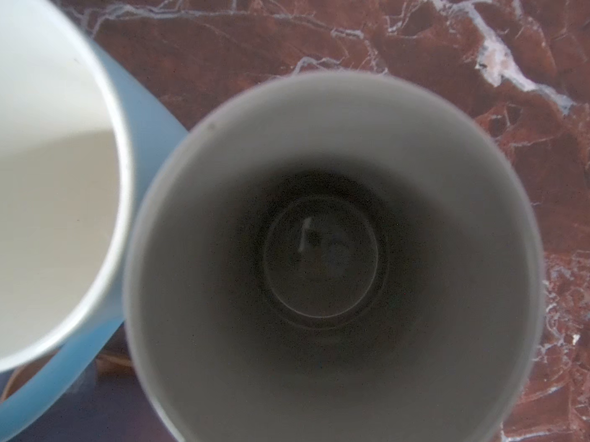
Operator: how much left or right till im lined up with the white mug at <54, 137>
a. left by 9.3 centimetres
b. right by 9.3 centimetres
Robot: a
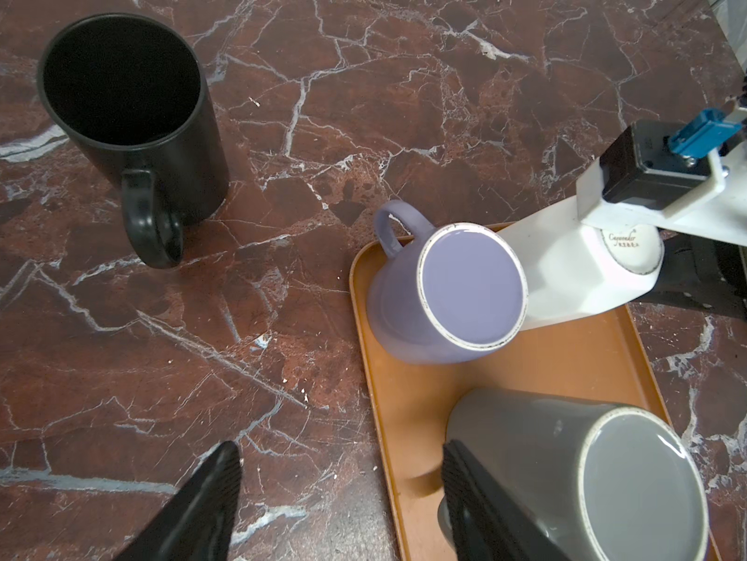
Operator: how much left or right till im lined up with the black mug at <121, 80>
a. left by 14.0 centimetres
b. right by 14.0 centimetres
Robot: a
